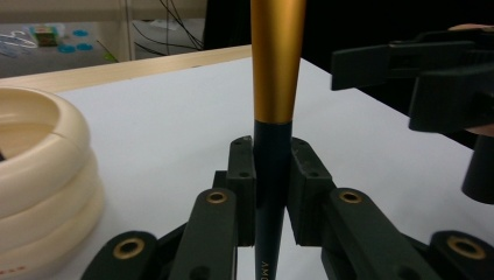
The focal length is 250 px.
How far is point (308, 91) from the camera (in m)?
0.484
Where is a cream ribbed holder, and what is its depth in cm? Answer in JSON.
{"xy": [51, 195], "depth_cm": 15.3}
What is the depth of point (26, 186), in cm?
13.5
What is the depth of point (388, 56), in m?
0.156
